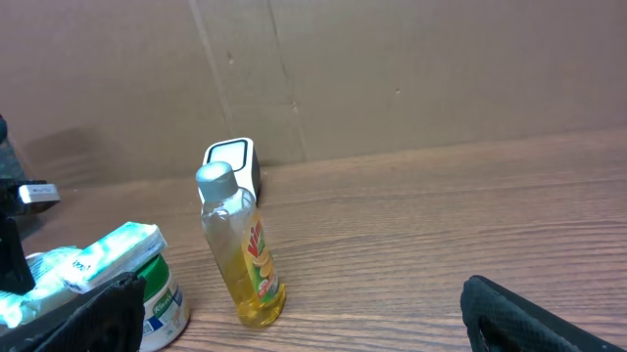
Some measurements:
0.03 m of clearance, enough for the bottle at 231,223?
a. No
b. Yes

a

What is the distance between the camera and the bottle at 231,223?
a. 0.41 m
b. 0.26 m
c. 0.65 m
d. 1.03 m

b

